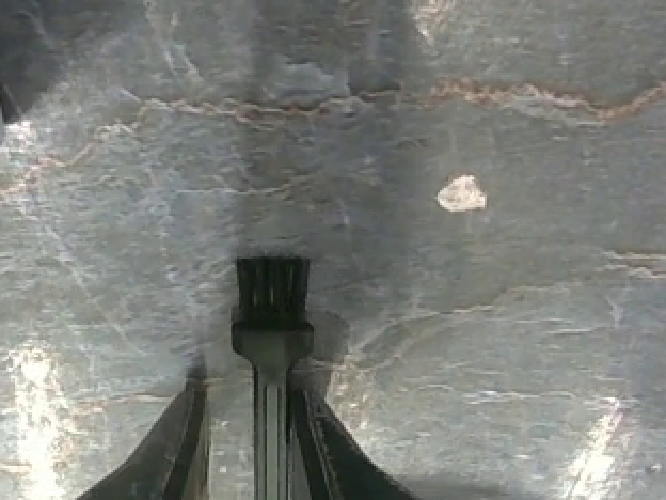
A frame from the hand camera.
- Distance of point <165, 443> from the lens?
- About 11.5 centimeters.
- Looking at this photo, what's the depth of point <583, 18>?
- About 11.7 centimeters.
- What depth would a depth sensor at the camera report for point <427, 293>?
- About 13.8 centimeters.
